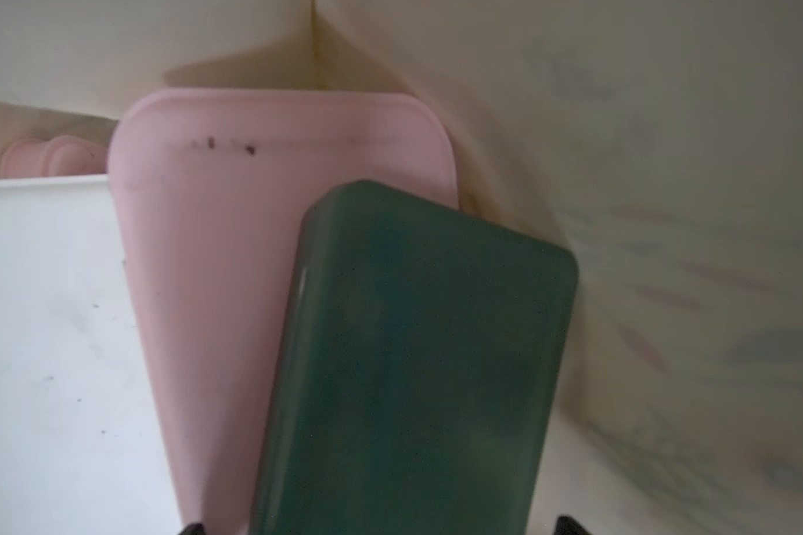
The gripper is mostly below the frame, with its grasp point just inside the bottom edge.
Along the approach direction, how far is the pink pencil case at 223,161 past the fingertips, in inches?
Around 1.6 inches.

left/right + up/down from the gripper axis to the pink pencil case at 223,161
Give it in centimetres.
3.8 centimetres to the left, then 7.5 centimetres up.

